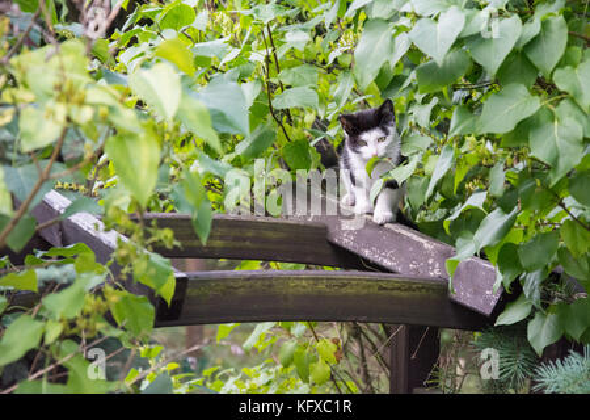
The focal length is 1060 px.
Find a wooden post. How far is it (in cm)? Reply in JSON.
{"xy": [412, 357], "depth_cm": 212.2}
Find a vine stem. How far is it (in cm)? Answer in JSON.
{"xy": [268, 88], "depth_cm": 187.8}
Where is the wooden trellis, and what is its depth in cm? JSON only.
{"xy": [344, 293], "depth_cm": 158.8}
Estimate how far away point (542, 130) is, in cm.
135.9
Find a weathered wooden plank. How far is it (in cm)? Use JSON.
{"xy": [320, 299], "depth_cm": 157.0}
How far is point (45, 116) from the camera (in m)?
1.06
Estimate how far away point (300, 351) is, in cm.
209.4
